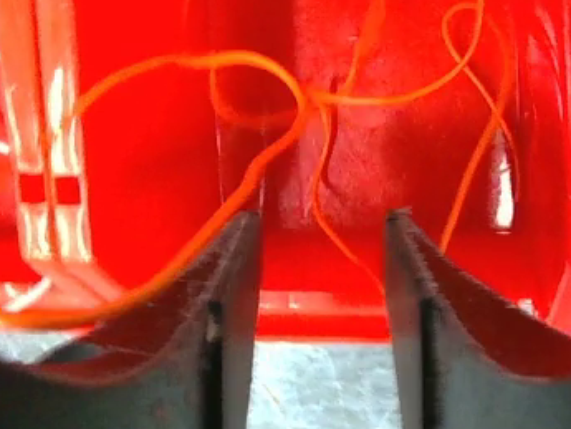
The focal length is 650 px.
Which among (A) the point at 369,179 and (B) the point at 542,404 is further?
(A) the point at 369,179

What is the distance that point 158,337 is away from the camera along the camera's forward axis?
0.084 meters

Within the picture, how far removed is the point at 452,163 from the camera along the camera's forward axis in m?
0.199

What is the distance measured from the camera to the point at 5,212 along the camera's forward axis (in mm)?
241

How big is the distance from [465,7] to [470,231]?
69mm

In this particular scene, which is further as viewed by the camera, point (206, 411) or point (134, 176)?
point (134, 176)

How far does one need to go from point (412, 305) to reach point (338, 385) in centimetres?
12.9

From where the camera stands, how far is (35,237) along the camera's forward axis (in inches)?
6.01

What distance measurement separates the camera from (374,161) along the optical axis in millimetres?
204

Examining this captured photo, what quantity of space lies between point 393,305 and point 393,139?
7.4 cm

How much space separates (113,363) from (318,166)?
142mm

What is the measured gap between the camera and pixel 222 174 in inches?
8.44

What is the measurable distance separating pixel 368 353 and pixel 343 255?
0.042 m

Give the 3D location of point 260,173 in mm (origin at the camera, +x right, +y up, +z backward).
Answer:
(-8, 14, -213)

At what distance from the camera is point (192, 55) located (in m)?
0.194

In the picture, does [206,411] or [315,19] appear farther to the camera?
[315,19]

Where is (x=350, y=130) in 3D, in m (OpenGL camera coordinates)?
(0.021, 0.027, -0.204)

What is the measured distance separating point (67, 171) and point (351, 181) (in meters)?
0.092

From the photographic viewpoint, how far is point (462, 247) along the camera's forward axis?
200 mm

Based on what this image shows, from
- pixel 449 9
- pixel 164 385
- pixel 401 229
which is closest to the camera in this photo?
pixel 164 385

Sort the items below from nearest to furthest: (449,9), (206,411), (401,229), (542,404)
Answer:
(542,404) < (206,411) < (401,229) < (449,9)

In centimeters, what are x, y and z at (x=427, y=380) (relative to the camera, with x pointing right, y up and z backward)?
(2.1, -2.4, -9.5)

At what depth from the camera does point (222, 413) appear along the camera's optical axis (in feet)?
0.333
